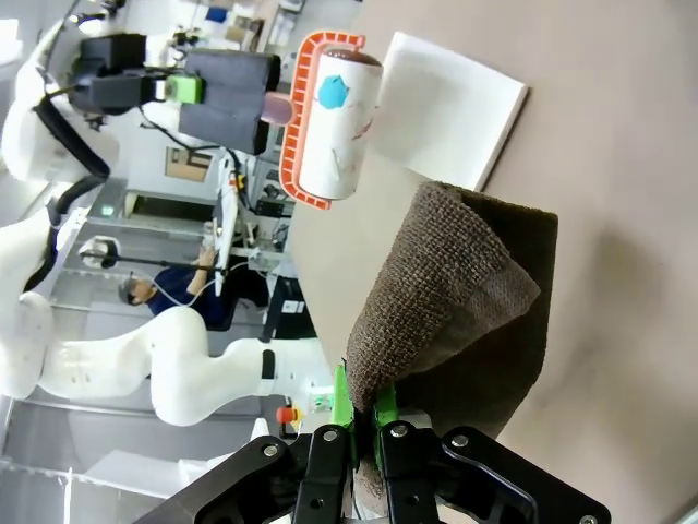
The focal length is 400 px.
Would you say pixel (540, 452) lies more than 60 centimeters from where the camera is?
No
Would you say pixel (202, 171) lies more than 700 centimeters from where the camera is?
No
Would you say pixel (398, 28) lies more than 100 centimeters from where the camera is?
No
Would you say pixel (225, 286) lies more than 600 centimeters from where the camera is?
No
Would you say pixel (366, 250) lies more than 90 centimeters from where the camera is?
No
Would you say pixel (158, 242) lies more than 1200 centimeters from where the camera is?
No
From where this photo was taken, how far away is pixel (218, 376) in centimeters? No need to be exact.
63 centimeters
